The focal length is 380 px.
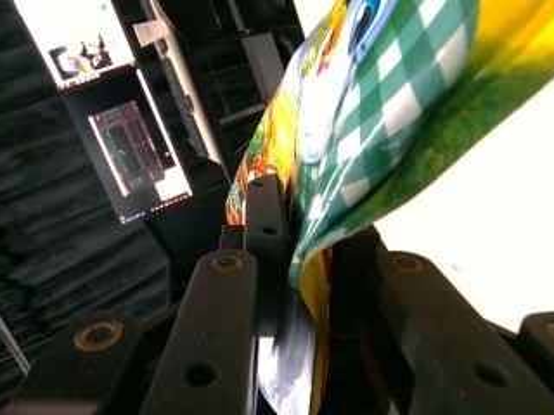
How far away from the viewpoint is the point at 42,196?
1.927 metres

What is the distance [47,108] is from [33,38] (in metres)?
0.502

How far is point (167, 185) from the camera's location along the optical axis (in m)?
1.653

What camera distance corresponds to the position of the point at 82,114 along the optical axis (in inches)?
60.04

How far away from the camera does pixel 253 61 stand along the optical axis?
5.276 ft

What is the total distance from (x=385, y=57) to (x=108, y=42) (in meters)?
1.669

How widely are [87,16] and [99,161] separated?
0.562 metres

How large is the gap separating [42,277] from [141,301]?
539 mm

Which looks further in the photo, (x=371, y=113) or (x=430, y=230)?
(x=430, y=230)

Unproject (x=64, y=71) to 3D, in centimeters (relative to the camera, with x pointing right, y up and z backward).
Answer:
(-83.0, 53.2, -144.8)

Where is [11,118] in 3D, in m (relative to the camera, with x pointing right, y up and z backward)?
(-1.309, 0.439, -1.814)

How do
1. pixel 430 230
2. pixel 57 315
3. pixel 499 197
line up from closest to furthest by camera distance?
1. pixel 499 197
2. pixel 430 230
3. pixel 57 315

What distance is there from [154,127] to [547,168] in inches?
59.84

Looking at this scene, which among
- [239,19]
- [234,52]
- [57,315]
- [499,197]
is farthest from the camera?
[57,315]

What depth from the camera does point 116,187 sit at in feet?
5.305

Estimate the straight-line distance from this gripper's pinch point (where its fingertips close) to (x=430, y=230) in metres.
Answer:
0.417

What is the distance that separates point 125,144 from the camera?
5.192 feet

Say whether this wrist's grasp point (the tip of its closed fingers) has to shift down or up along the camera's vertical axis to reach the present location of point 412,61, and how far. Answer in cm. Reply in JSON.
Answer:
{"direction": "up", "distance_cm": 2.4}

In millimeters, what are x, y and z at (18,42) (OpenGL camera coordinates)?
(-1224, 782, -1742)

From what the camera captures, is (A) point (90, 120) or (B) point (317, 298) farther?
(A) point (90, 120)

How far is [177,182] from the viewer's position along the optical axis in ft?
5.440

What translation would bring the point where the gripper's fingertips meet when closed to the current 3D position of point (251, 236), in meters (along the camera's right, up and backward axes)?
(-0.013, -0.004, 0.027)

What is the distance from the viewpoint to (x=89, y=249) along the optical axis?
203.4 centimetres

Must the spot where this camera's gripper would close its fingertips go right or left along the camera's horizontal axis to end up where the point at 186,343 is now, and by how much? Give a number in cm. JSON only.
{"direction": "left", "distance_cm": 2.2}

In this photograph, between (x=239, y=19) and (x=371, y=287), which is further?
(x=239, y=19)

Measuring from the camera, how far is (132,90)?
5.047 feet

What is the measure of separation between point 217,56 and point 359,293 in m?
1.812
